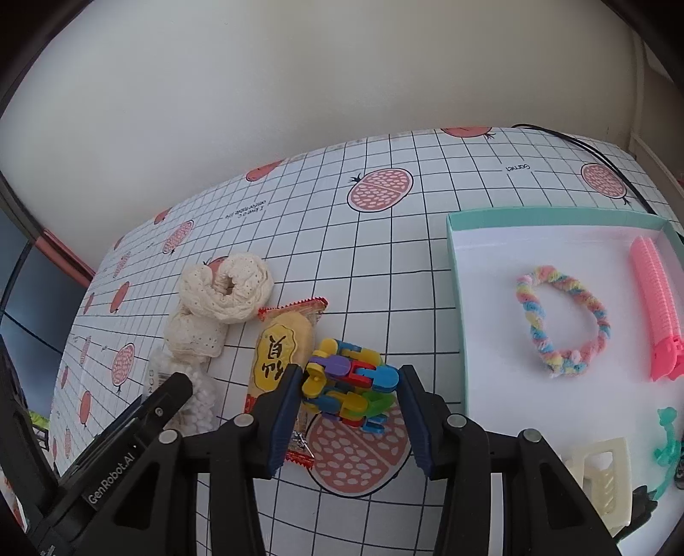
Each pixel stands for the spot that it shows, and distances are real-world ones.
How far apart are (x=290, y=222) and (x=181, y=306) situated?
13.5cm

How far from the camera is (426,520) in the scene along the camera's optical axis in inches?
3.86

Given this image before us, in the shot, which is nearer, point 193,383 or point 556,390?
point 556,390

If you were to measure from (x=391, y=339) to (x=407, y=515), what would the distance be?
10.7 cm

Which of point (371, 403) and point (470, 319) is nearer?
point (371, 403)

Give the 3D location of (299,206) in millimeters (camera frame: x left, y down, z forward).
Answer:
(51, -102, 264)

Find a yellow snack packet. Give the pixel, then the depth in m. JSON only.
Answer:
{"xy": [282, 342], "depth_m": 0.151}

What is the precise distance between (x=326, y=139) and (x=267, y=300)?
318mm

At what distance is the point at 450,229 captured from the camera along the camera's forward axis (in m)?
0.147

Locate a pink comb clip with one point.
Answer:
(654, 308)

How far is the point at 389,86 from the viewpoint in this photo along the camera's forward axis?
0.281 meters

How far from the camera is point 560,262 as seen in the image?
0.447 feet

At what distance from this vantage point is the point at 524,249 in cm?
15.0

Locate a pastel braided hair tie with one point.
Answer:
(560, 325)

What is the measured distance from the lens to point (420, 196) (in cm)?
21.5

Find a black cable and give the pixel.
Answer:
(599,150)

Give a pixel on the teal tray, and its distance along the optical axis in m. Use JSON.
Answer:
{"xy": [453, 265], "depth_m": 0.140}

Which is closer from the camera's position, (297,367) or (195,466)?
(195,466)

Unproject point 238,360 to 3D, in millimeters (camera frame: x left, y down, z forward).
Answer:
(84, 46, 189)

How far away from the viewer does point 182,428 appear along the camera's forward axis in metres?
0.136

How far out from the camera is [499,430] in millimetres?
109

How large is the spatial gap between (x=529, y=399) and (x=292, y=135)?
18.39 inches
